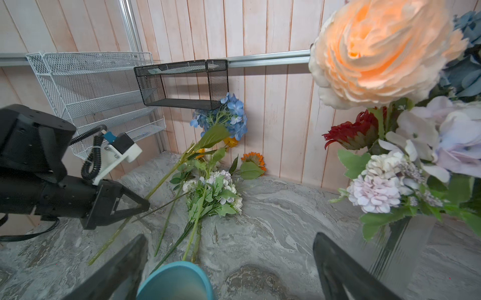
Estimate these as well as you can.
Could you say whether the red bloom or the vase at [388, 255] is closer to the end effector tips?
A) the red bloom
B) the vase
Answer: A)
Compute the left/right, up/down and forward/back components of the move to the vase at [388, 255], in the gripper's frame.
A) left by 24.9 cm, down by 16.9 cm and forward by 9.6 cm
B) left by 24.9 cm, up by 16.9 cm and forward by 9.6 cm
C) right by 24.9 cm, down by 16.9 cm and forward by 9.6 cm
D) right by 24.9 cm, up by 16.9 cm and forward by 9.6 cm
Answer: C)
